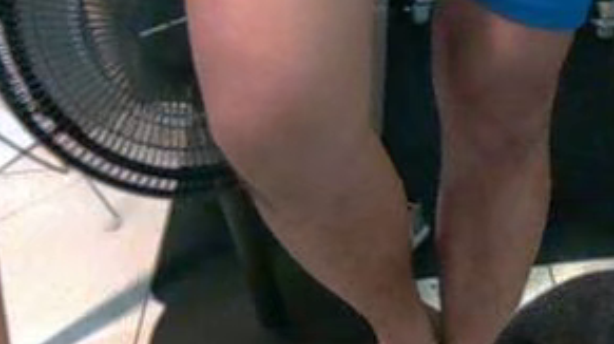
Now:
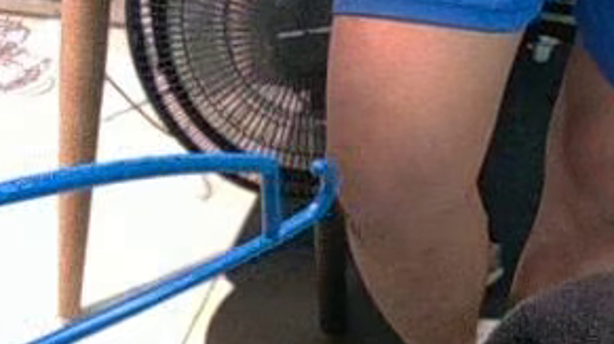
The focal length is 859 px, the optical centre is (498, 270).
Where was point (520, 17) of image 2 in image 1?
out of view
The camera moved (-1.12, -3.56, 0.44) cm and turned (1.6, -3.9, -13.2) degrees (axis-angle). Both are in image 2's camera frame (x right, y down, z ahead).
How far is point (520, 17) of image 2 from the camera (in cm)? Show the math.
In image 1: out of view, so can't triangulate
Depth ~ 55.7 cm
